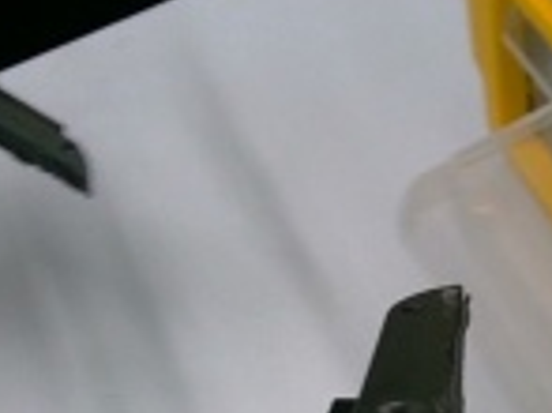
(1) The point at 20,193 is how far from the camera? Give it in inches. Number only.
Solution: 18.5
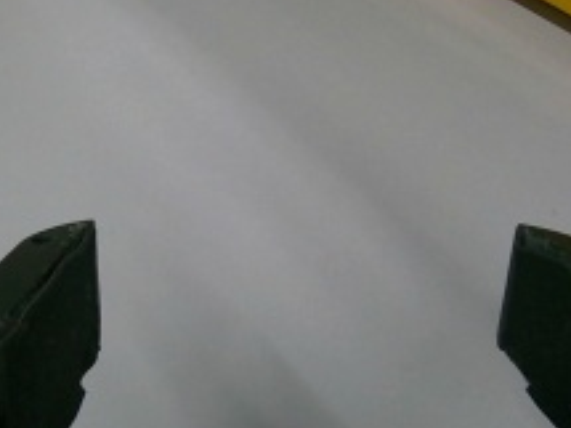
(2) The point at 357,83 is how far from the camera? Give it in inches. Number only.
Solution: 8.2
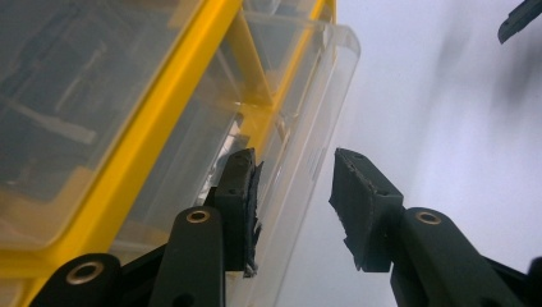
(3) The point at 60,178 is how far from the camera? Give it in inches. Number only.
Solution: 3.4
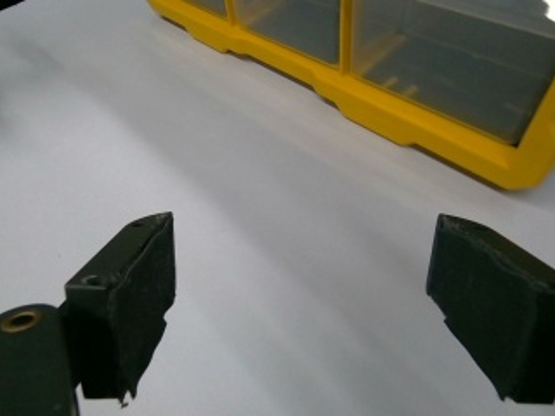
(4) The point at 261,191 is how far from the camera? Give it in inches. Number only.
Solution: 9.5
